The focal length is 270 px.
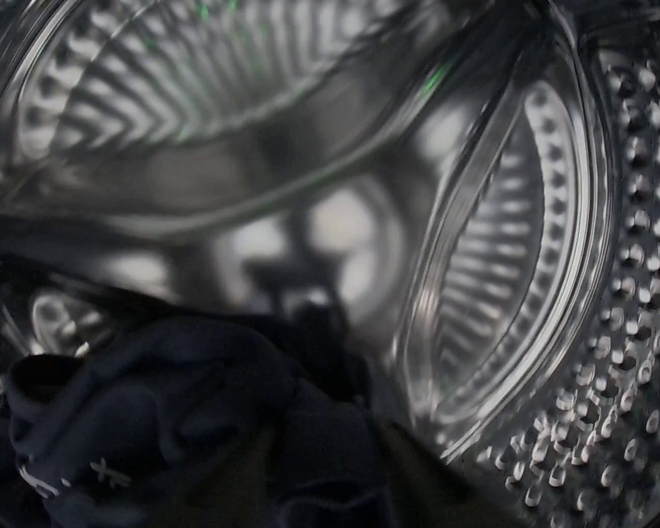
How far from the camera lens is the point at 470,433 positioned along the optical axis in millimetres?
208

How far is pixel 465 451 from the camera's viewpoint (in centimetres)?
20.6

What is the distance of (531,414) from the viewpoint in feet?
0.613

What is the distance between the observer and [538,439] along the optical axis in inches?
6.63

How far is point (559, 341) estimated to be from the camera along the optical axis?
193 millimetres

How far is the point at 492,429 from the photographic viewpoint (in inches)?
8.00
